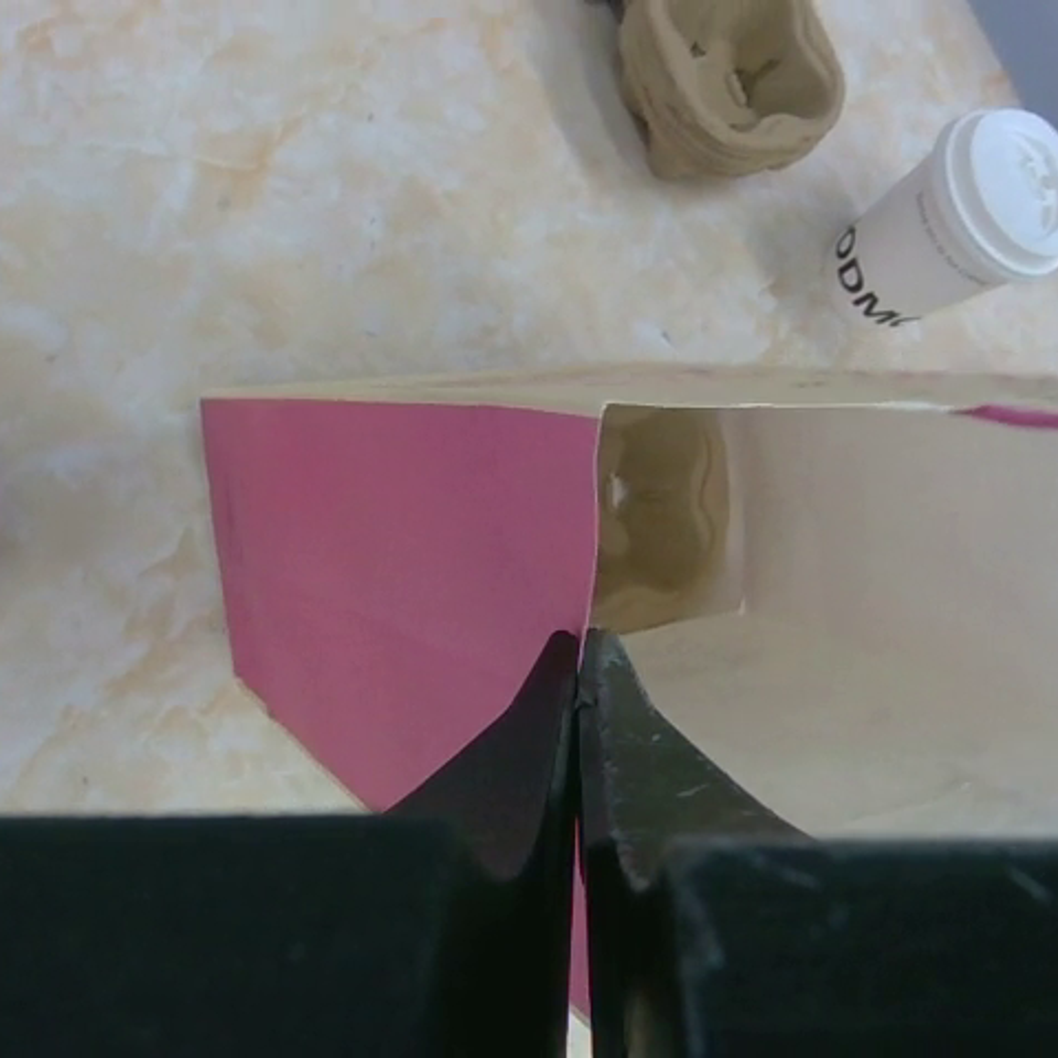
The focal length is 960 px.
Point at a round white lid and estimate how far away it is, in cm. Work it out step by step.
Position in the image: (1023, 166)
Opposite edges: (1004, 109), (1046, 269)
Size in the image = √((1046 - 1004)² + (269 - 109)²) = 165 px
Real size ≈ 8.2 cm
Distance from the camera = focal length × real size / size in the image = 960 × 8.2 / 165 = 47.7 cm
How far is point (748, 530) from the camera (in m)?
0.40
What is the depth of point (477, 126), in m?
0.48
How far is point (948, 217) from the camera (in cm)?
45.8
